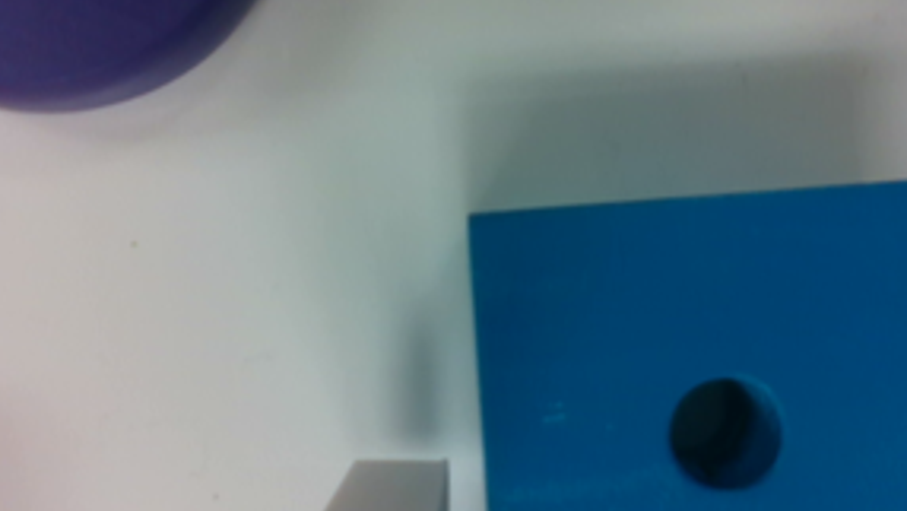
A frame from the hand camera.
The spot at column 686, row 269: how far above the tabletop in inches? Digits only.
1.2

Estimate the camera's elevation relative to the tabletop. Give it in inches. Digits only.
6.7

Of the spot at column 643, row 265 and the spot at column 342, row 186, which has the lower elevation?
spot at column 342, row 186

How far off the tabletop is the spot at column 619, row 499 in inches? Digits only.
1.2

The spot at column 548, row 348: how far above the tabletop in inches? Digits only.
1.2

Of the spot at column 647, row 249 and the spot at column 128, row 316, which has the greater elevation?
spot at column 647, row 249

